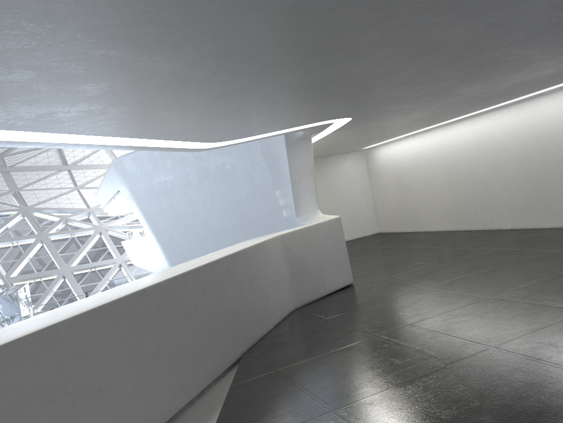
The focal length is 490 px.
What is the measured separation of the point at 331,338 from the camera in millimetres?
8066

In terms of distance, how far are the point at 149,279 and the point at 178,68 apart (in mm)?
3419

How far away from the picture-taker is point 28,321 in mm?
5286

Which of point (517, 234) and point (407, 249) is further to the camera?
point (407, 249)

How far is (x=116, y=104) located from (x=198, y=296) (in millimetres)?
3141

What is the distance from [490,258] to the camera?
465 inches

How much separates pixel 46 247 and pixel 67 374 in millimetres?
45366

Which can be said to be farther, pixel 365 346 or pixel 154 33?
pixel 365 346

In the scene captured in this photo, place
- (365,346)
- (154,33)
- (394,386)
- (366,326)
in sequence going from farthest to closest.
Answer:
(366,326)
(365,346)
(394,386)
(154,33)

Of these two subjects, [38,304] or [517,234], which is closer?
[517,234]

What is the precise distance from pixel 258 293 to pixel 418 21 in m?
5.70

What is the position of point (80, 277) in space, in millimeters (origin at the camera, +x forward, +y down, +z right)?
(45752, 6217, -18857)

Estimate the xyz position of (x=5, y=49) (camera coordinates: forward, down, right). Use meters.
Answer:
(3.39, -1.12, -1.92)

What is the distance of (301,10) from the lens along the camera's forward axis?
3.96 m

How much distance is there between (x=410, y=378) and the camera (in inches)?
231

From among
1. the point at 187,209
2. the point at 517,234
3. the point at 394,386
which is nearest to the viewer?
the point at 394,386

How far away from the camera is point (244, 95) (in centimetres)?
629

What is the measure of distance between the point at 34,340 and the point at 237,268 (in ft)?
14.0

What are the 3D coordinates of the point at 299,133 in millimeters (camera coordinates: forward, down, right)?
(12117, -1947, 458)

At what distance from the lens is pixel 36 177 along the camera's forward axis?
4839cm

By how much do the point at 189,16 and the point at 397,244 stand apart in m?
15.0

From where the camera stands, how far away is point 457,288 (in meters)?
9.63

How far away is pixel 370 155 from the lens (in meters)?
21.9
